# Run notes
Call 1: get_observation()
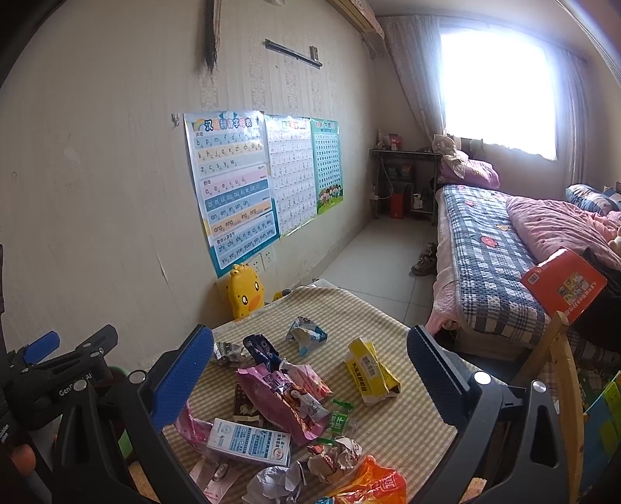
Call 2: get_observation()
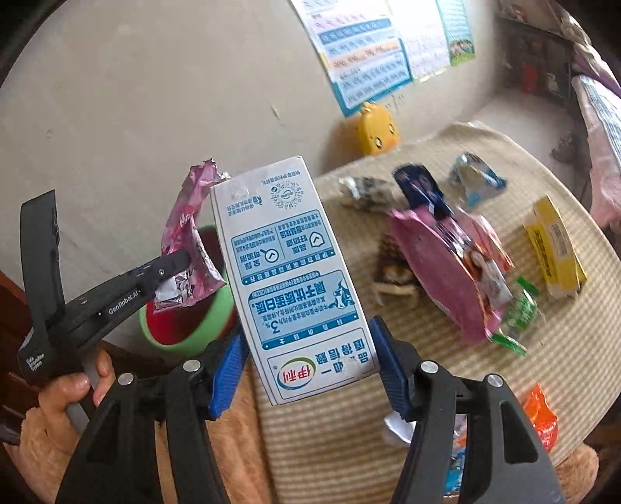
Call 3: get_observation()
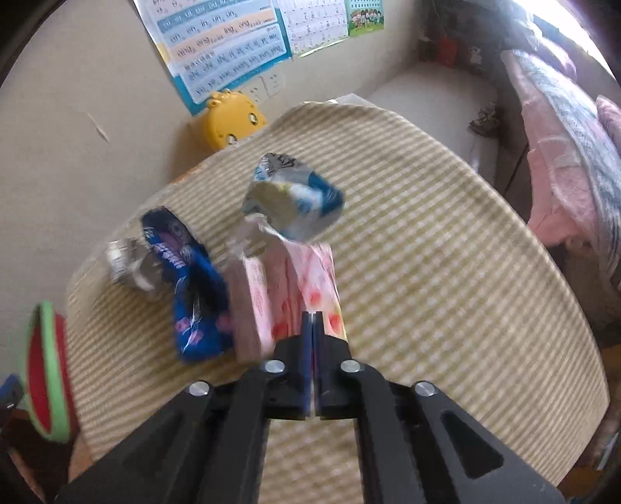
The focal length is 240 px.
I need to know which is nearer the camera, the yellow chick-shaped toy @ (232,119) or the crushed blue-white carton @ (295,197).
The crushed blue-white carton.

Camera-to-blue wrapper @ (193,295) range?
0.146 metres.

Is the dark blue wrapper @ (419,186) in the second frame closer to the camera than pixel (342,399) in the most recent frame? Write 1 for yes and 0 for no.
0

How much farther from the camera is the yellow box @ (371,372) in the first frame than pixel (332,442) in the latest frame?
0.223 metres.

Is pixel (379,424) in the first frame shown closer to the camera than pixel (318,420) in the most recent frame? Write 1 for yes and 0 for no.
0

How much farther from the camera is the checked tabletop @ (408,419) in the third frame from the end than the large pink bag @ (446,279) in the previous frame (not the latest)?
0.096 metres.

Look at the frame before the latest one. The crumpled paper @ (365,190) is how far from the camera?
0.302 metres.

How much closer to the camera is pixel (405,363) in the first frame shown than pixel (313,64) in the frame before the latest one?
0.082 metres.

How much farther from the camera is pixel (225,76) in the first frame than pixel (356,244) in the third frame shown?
0.456 metres.

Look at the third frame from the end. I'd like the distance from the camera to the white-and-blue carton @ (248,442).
0.240 metres.

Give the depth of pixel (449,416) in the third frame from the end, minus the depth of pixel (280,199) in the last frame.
-0.098 metres.

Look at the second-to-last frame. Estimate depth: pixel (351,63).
0.509 metres.

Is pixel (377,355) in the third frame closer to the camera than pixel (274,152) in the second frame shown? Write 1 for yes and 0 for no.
1

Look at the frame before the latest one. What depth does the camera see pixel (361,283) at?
0.268 metres.

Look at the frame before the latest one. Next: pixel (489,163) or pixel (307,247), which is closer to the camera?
Pixel (307,247).

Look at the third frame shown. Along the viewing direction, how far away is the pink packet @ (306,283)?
0.125 metres.

